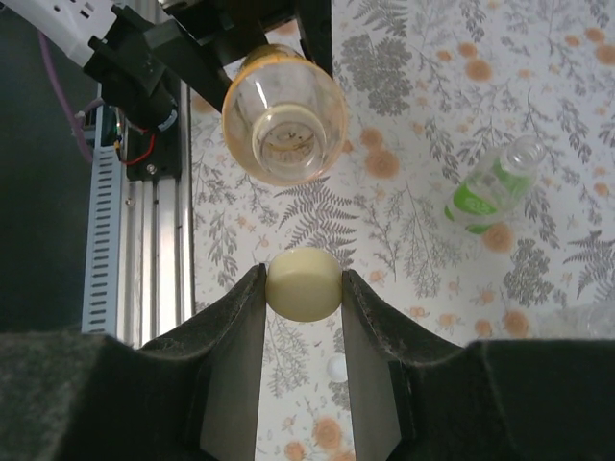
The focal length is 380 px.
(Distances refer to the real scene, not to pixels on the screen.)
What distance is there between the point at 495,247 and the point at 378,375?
1.475ft

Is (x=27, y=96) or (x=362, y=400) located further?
(x=27, y=96)

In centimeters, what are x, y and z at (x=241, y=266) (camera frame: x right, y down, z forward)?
(-8.3, 4.6, 46.3)

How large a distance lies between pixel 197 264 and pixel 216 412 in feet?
1.358

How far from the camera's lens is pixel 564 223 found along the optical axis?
18.85 inches

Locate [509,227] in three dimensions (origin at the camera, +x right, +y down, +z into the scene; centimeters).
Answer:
(25.4, -0.2, 47.7)

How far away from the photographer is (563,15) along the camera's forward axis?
59.7 cm

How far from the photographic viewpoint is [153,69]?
1.394 ft

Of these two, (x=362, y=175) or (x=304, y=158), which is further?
(x=362, y=175)

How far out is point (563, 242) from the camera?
470 mm

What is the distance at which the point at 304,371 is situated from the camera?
422mm

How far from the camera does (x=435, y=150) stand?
515mm

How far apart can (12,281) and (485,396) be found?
57.0 cm

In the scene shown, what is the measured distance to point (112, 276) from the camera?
460mm

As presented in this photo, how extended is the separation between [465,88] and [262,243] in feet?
1.219

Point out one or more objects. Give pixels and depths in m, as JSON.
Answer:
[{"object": "pale yellow cap", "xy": [303, 284], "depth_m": 0.140}]

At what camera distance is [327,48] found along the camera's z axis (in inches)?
9.27

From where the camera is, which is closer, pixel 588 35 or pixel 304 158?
pixel 304 158
